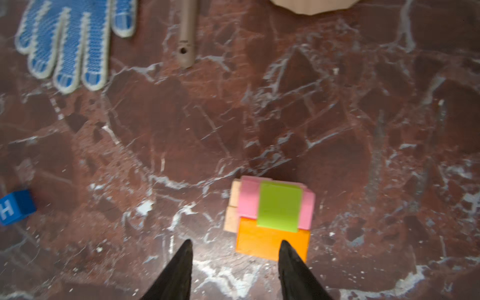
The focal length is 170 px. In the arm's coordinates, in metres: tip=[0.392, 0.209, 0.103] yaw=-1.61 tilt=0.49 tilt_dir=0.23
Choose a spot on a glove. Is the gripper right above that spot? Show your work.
Glove: at (62, 35)
Where the gripper would land: (240, 215)
Offset right in the image ~ -0.212 m
Offset up in the image ~ 0.179 m
Image right, in the arm's axes = (cos(yaw), sin(yaw)) = (cos(-1.61), sin(-1.61)) = (-0.039, -0.999)
Image up, in the arm's axes = (-sin(yaw), cos(yaw)) = (0.999, -0.039)
Move = offset right * image right + offset up * image up = -0.212 * (-0.039, -0.999) + 0.179 * (0.999, -0.039) = (0.187, 0.205) m
New position = tip + move = (0.392, 0.209) + (0.187, 0.205) = (0.579, 0.414) m
Distance to move = sqrt(0.187**2 + 0.205**2) = 0.277 m
Lined up (within 0.02 m)? 0.277 >= 0.02, so no
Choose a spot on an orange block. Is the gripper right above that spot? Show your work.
Orange block: at (259, 241)
Where the gripper would land: (240, 215)
Offset right in the image ~ 0.017 m
Offset up in the image ~ -0.019 m
Image right, in the arm's axes = (cos(yaw), sin(yaw)) = (cos(-1.61), sin(-1.61)) = (-0.039, -0.999)
Image up, in the arm's axes = (-sin(yaw), cos(yaw)) = (0.999, -0.039)
Move = offset right * image right + offset up * image up = 0.017 * (-0.039, -0.999) + (-0.019) * (0.999, -0.039) = (-0.020, -0.016) m
New position = tip + move = (0.392, 0.209) + (-0.020, -0.016) = (0.372, 0.193) m
Distance to move = sqrt((-0.020)**2 + (-0.016)**2) = 0.026 m
Lined up (within 0.02 m)? 0.026 >= 0.02, so no
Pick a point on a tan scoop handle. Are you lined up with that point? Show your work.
Tan scoop handle: at (185, 50)
Where the gripper would land: (240, 215)
Offset right in the image ~ -0.062 m
Offset up in the image ~ 0.154 m
Image right, in the arm's axes = (cos(yaw), sin(yaw)) = (cos(-1.61), sin(-1.61)) = (-0.039, -0.999)
Image up, in the arm's axes = (-sin(yaw), cos(yaw)) = (0.999, -0.039)
Move = offset right * image right + offset up * image up = -0.062 * (-0.039, -0.999) + 0.154 * (0.999, -0.039) = (0.156, 0.056) m
New position = tip + move = (0.392, 0.209) + (0.156, 0.056) = (0.548, 0.265) m
Distance to move = sqrt(0.156**2 + 0.056**2) = 0.166 m
Lined up (within 0.02 m)? 0.166 >= 0.02, so no
